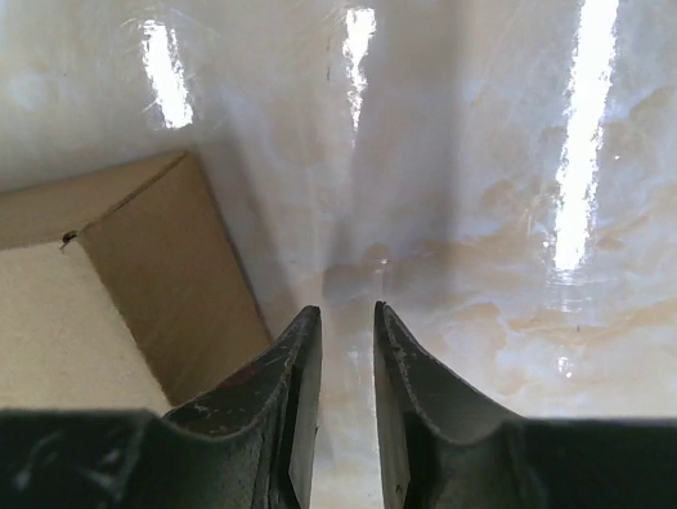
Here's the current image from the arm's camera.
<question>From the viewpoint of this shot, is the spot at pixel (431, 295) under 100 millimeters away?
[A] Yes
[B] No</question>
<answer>[B]</answer>
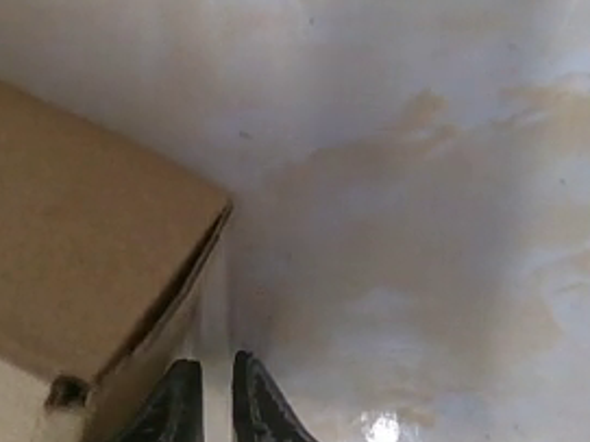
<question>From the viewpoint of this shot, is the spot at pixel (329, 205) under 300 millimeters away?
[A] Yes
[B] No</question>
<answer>[A]</answer>
